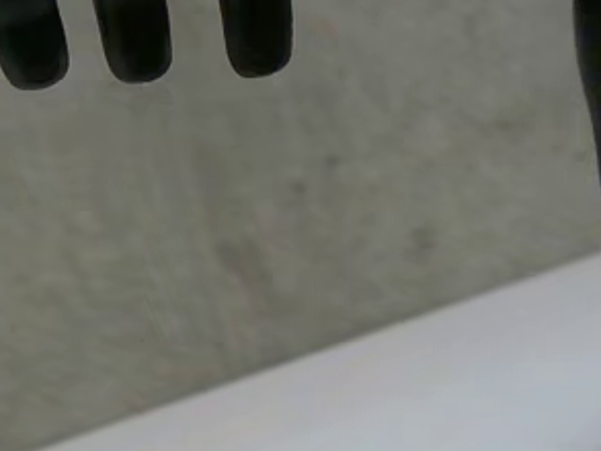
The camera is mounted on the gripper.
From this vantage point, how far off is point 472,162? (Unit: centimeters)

80.8

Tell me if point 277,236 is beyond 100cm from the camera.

Nope.

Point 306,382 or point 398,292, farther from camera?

point 398,292

